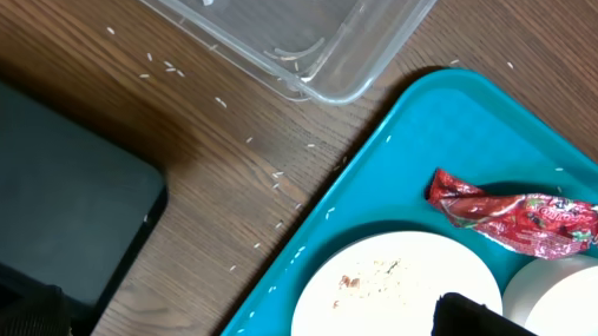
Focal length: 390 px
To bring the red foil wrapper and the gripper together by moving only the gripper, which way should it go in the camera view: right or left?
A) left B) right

B

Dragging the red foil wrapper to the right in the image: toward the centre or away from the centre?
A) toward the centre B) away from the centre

B

